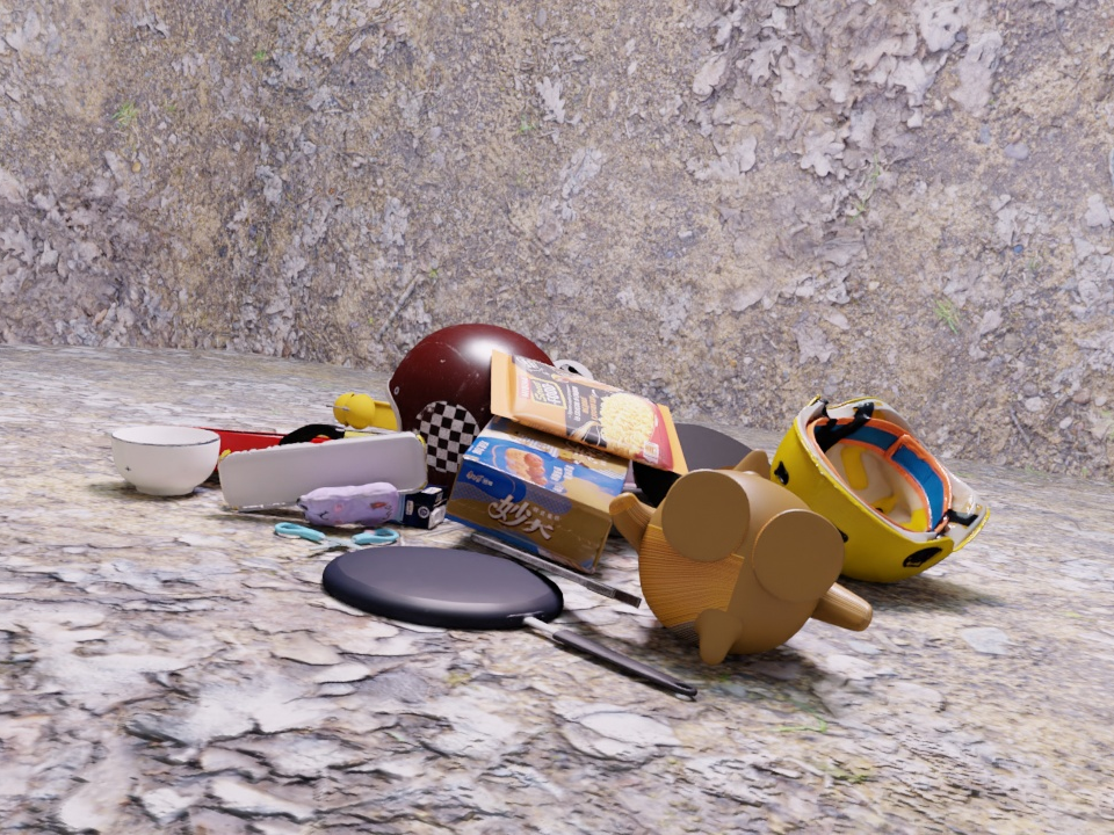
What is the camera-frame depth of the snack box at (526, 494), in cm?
108.8
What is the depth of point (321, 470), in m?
1.069
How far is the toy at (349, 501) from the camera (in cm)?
106.7
